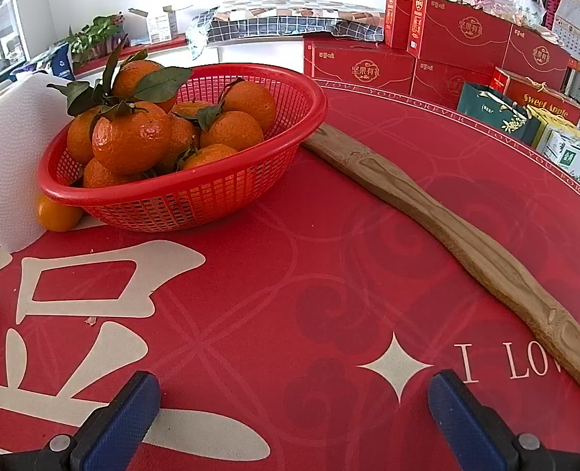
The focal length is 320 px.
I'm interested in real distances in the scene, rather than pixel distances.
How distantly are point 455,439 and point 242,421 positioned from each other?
73mm

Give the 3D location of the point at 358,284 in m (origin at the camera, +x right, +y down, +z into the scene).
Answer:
(0.030, 0.021, 0.137)

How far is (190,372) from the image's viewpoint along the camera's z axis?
0.357ft

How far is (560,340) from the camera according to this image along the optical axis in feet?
0.338

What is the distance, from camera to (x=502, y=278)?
0.129m

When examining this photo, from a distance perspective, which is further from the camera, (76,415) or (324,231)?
(324,231)

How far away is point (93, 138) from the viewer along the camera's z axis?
0.423 feet

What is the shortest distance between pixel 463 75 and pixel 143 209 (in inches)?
53.65

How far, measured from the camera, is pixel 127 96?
0.463 ft

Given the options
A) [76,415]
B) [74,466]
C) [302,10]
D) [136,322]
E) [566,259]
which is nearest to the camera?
[74,466]

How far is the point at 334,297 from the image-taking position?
0.132 metres

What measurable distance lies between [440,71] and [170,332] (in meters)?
1.330

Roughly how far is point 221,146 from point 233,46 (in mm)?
1358

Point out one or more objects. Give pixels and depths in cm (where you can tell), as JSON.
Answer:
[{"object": "red plastic mesh basket", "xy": [218, 190]}, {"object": "leafy orange mandarins", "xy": [133, 138], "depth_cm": 12.7}]

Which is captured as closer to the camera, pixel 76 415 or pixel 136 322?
pixel 76 415

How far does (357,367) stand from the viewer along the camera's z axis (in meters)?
0.110

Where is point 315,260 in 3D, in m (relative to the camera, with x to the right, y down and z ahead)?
(0.012, 0.011, 0.147)

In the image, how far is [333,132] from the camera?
0.218m
